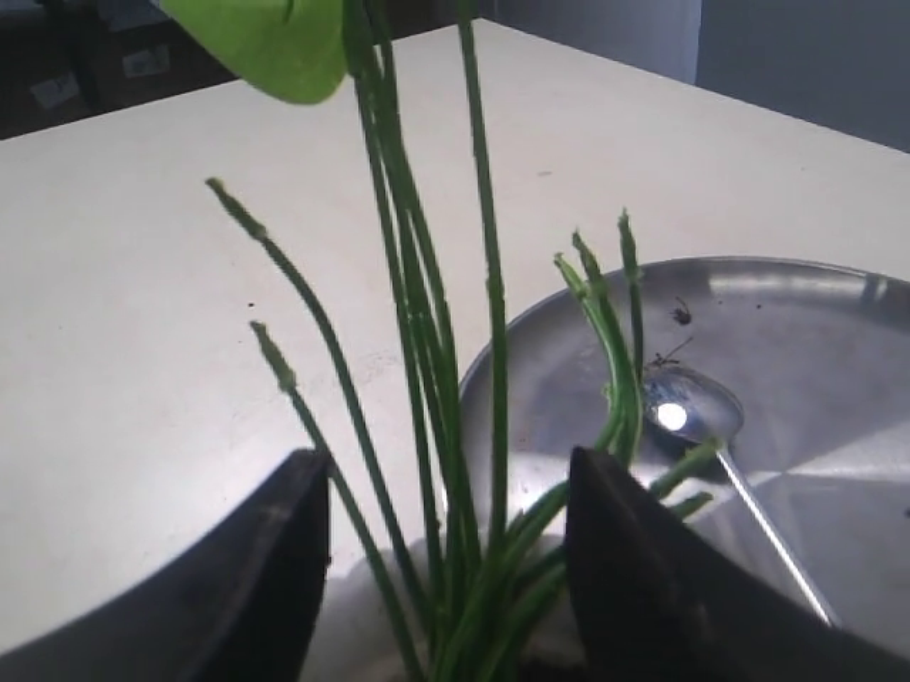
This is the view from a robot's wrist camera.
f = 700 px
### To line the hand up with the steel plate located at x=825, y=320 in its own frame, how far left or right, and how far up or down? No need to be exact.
Right 178 millimeters, down 48 millimeters

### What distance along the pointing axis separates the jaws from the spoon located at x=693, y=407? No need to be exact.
163 millimeters

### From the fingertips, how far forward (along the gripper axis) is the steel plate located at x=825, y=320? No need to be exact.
207 millimeters

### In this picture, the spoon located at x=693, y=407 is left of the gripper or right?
Right

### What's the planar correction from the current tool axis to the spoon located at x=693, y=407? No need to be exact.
Right 104 millimeters, down 70 millimeters

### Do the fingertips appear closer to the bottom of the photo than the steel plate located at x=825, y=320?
Yes

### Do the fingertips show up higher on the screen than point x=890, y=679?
Yes

